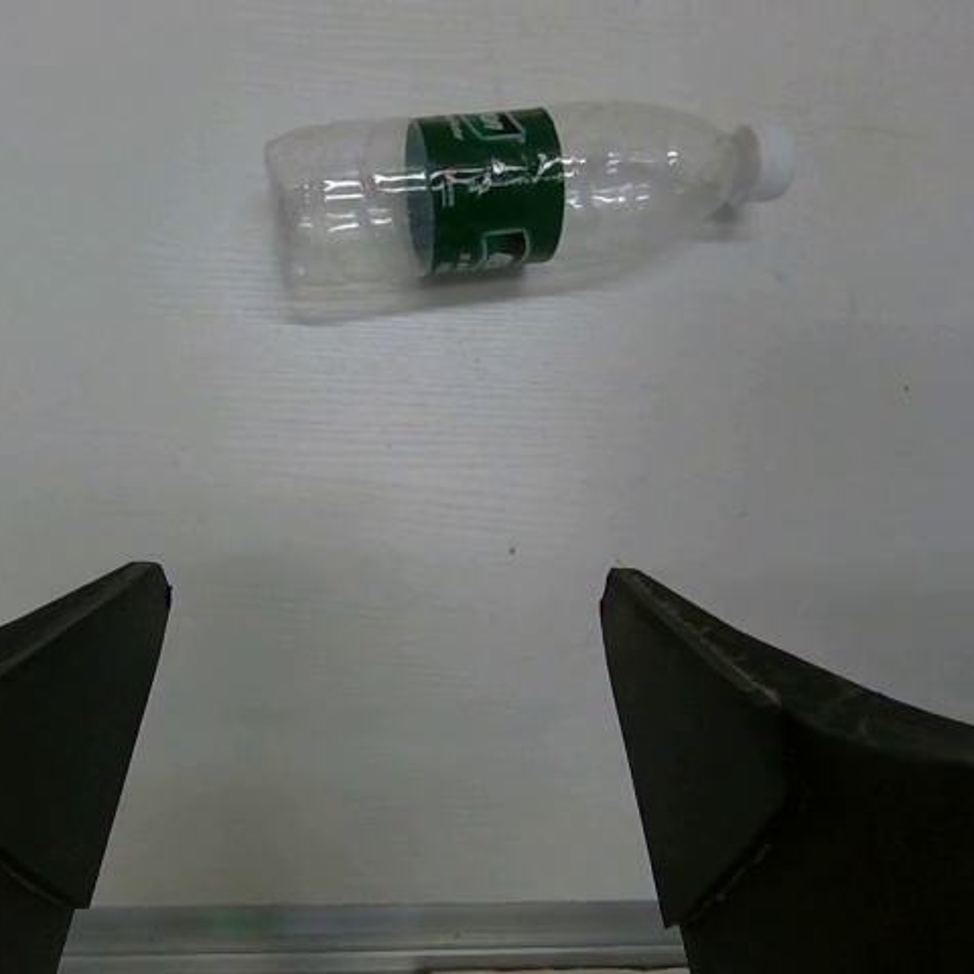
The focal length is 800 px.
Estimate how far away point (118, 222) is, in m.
0.36
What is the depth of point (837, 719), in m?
0.08
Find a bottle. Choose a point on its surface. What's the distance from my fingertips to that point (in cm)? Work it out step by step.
Where the fingertips would meet: pixel (380, 584), depth: about 14.9 cm
Bottle: pixel (394, 203), depth: about 32.1 cm
Ahead = object depth - fingertip depth = 32.1 - 14.9 = 17.2 cm
Right of the fingertips: about 0.0 cm
Down from the fingertips: about -13.4 cm
Total distance = sqrt(ahead^2 + right^2 + down^2) = sqrt(17.2^2 + 0.0^2 + (-13.4)^2) = 21.8 cm
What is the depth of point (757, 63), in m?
0.39
